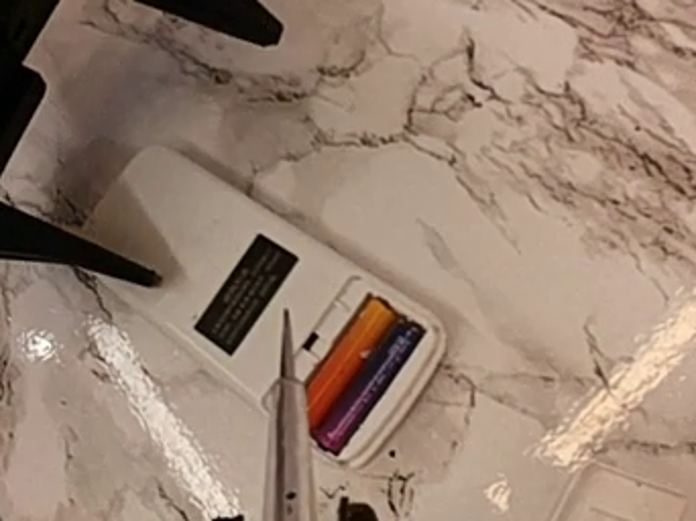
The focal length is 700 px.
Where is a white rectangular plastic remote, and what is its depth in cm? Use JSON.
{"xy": [237, 267], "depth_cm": 22.2}
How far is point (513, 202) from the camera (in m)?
0.216
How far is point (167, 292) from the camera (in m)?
0.229
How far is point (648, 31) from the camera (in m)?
0.222
